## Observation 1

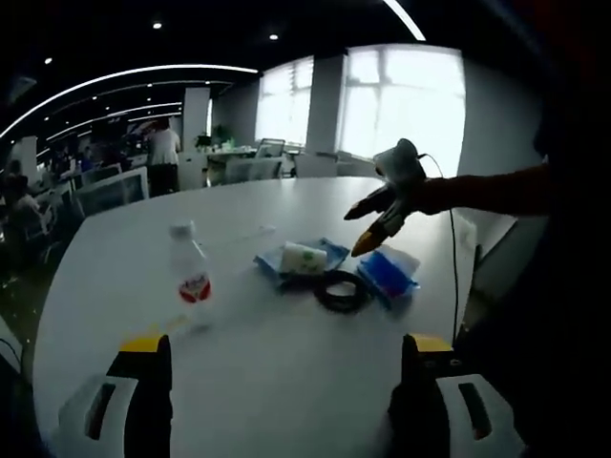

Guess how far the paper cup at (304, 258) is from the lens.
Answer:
386 millimetres
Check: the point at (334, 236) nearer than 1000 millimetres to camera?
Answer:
yep
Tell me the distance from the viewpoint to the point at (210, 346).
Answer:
267 millimetres
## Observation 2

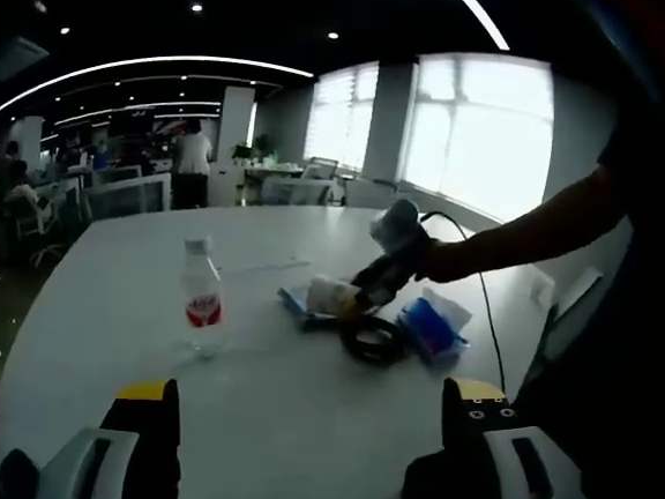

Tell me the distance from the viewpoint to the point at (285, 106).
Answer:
4670 millimetres
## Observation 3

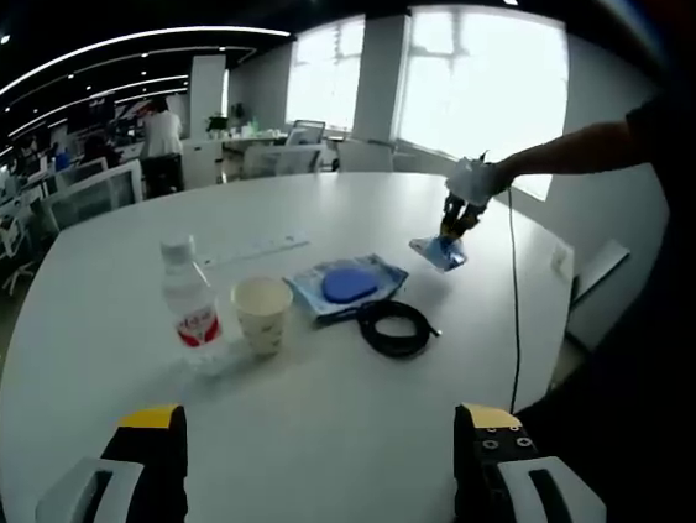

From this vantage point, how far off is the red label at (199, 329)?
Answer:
232 millimetres
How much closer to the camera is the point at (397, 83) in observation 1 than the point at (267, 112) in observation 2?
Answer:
3352 millimetres
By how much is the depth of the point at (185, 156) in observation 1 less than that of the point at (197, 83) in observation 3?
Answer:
940 millimetres
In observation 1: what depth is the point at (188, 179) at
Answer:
2486 millimetres
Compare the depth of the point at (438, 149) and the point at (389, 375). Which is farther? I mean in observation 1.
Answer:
the point at (438, 149)
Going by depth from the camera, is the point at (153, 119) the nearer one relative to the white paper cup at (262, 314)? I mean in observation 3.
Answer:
nope
